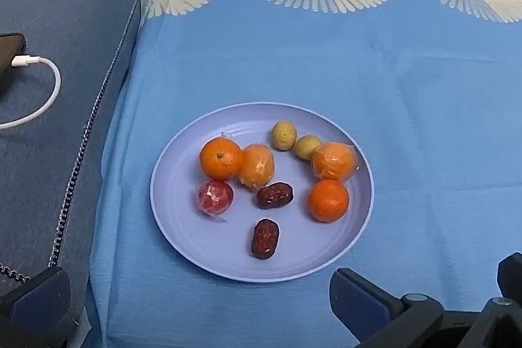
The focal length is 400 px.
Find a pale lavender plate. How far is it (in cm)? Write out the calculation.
Pixel: (215, 246)
Edge pixels: (150, 192), (373, 192)
Span in pixels = 373 - 150 = 223 px
True span ~ 20.3 cm
Distance = focal length * true span / span in pixels = 400 * 20.3 / 223 = 36.4 cm
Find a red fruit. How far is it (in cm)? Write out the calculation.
Pixel: (215, 194)
Edge pixels: (201, 210), (228, 183)
Span in pixels = sqrt((228 - 201)**2 + (210 - 183)**2) = 38 px
True span ~ 3.4 cm
Distance = focal length * true span / span in pixels = 400 * 3.4 / 38 = 35.8 cm
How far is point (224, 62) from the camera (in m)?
0.515
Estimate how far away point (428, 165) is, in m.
0.369
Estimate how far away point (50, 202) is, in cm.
31.4
